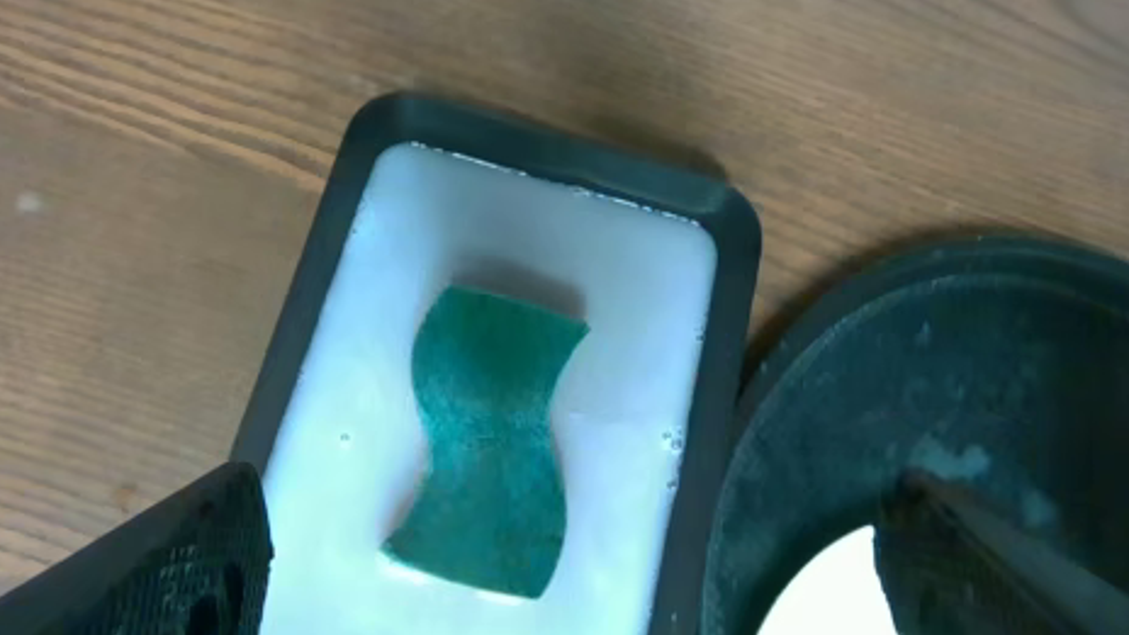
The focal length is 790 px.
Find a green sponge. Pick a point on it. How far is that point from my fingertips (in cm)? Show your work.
Where the fingertips would meet: pixel (566, 506), depth ~ 9.5 cm
Green sponge: pixel (480, 534), depth ~ 30.6 cm
Forward = object depth - fingertip depth = 30.6 - 9.5 = 21.1 cm
Right of the fingertips ~ -3.5 cm
Down from the fingertips ~ 8.5 cm
Total distance = sqrt(forward**2 + right**2 + down**2) = sqrt(21.1**2 + (-3.5)**2 + 8.5**2) = 23.0 cm
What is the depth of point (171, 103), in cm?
36.8
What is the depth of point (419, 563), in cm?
30.0
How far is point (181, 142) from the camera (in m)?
0.36
